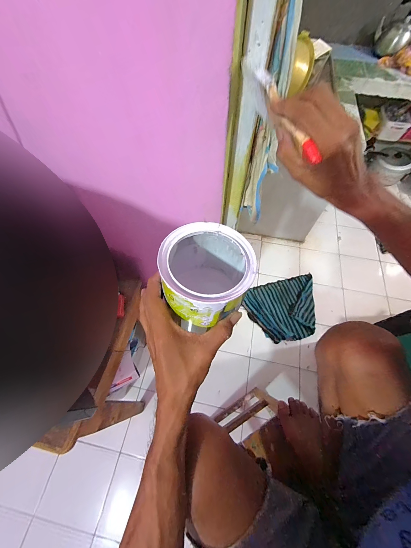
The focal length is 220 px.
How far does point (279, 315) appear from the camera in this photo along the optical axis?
56.60 inches

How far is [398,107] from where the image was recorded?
164.6 centimetres

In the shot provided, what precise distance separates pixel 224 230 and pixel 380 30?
7.630 feet

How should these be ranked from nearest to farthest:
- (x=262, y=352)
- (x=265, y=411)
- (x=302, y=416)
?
(x=302, y=416), (x=265, y=411), (x=262, y=352)

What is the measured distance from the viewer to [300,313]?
1.455 metres

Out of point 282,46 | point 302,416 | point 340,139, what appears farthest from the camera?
point 302,416

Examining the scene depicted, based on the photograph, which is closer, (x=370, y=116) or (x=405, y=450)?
(x=405, y=450)

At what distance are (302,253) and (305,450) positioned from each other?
1.383m

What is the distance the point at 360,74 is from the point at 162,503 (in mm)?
2286

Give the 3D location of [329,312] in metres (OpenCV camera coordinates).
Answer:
(0.828, 0.256, 1.486)

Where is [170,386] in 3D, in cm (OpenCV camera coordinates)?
(-3.8, 12.1, 23.9)

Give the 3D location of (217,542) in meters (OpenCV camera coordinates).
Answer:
(0.014, 0.309, 0.256)

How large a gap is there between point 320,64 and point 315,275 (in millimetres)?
1173

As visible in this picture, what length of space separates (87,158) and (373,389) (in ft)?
2.226

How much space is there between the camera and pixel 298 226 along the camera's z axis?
1718mm

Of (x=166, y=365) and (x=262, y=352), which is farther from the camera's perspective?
(x=262, y=352)

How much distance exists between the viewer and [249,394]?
1.247 metres

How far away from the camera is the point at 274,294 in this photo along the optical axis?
1527mm

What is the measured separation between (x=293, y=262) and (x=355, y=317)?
53.1 centimetres

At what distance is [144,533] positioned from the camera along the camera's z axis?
0.217 m

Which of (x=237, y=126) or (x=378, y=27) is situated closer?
(x=237, y=126)

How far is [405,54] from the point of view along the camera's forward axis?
1.386m

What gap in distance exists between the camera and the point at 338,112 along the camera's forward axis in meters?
0.224
